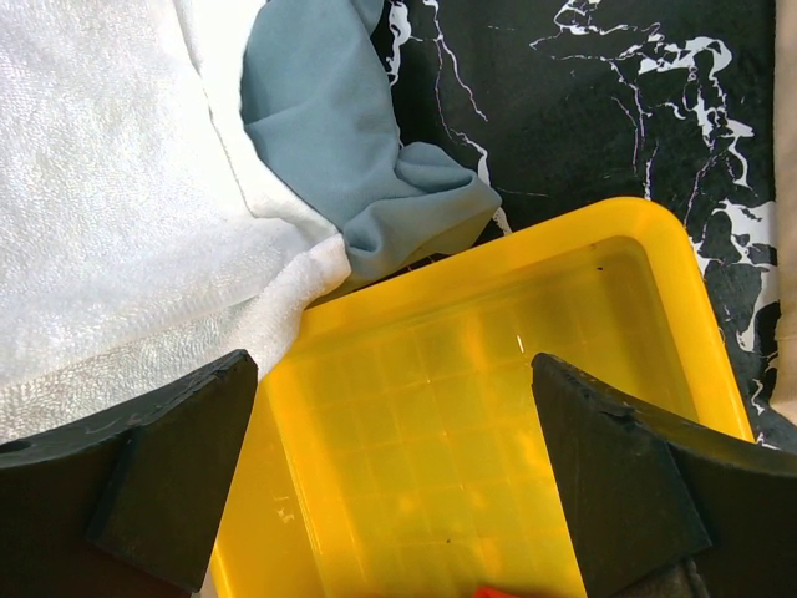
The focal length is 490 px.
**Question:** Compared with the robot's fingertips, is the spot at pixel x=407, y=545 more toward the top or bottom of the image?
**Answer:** bottom

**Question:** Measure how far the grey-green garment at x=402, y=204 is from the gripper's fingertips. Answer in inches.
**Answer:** 3.0

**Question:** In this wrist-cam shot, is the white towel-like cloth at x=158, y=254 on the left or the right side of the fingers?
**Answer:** left

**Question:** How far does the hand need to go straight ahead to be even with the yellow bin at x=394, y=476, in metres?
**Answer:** 0.017

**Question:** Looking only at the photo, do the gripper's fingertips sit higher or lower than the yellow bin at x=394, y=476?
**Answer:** higher

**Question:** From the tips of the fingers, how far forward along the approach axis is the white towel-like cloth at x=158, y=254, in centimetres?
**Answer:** 6.7

